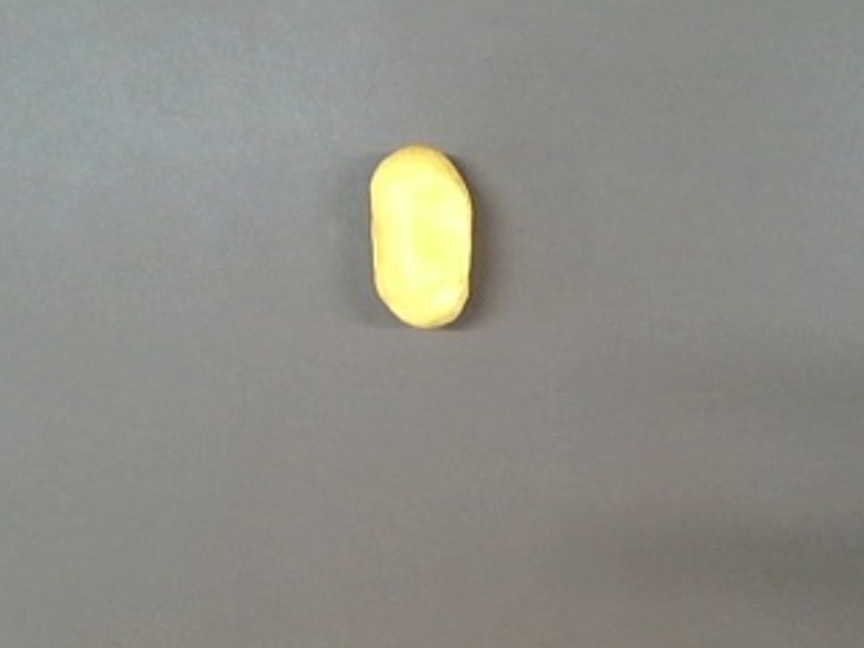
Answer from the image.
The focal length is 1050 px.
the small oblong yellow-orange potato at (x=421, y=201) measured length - 9 cm
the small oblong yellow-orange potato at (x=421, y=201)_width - 5 cm
